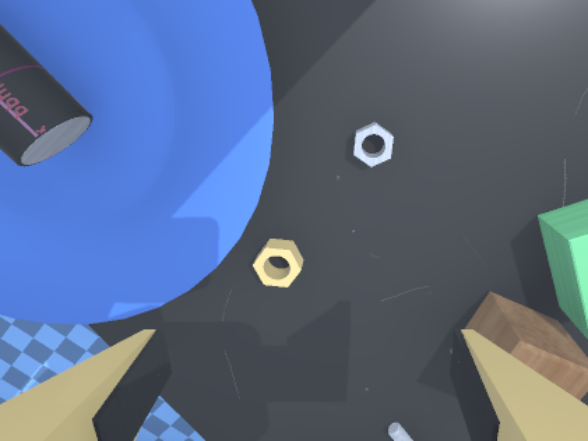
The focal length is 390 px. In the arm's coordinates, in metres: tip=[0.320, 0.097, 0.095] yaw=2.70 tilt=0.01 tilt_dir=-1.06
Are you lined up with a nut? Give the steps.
Nut: pixel (274, 272)
Where the gripper would land: (325, 242)
Gap right in the image ~ -0.020 m
Gap up in the image ~ -0.011 m
Image right, in the arm's axes = (cos(yaw), sin(yaw)) = (cos(2.70), sin(2.70)) = (-0.904, 0.427)
Image up, in the arm's axes = (-sin(yaw), cos(yaw)) = (-0.427, -0.904)
Move = gap right * image right + gap up * image up = -0.020 * (-0.904, 0.427) + (-0.011) * (-0.427, -0.904) = (0.023, 0.001) m
Target = tip + move = (0.320, 0.097) + (0.023, 0.001) = (0.343, 0.098) m
Distance to move = sqrt(0.023**2 + 0.001**2) = 0.023 m
Lined up (within 0.02 m)? 0.023 >= 0.02, so no
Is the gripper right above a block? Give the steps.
Block: pixel (535, 344)
Where the gripper would land: (325, 242)
Gap right in the image ~ 0.073 m
Gap up in the image ~ -0.023 m
Image right, in the arm's axes = (cos(yaw), sin(yaw)) = (cos(2.70), sin(2.70)) = (-0.904, 0.427)
Image up, in the arm's axes = (-sin(yaw), cos(yaw)) = (-0.427, -0.904)
Move = gap right * image right + gap up * image up = 0.073 * (-0.904, 0.427) + (-0.023) * (-0.427, -0.904) = (-0.056, 0.052) m
Target = tip + move = (0.320, 0.097) + (-0.056, 0.052) = (0.264, 0.149) m
Distance to move = sqrt((-0.056)**2 + 0.052**2) = 0.076 m
Lined up (within 0.02 m)? 0.076 >= 0.02, so no
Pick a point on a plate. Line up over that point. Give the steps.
Plate: pixel (123, 48)
Where the gripper would land: (325, 242)
Gap right in the image ~ -0.064 m
Gap up in the image ~ 0.073 m
Image right, in the arm's axes = (cos(yaw), sin(yaw)) = (cos(2.70), sin(2.70)) = (-0.904, 0.427)
Image up, in the arm's axes = (-sin(yaw), cos(yaw)) = (-0.427, -0.904)
Move = gap right * image right + gap up * image up = -0.064 * (-0.904, 0.427) + 0.073 * (-0.427, -0.904) = (0.027, -0.093) m
Target = tip + move = (0.320, 0.097) + (0.027, -0.093) = (0.347, 0.004) m
Distance to move = sqrt(0.027**2 + (-0.093)**2) = 0.097 m
Lined up before moving (within 0.02 m)? 0.097 >= 0.02, so no
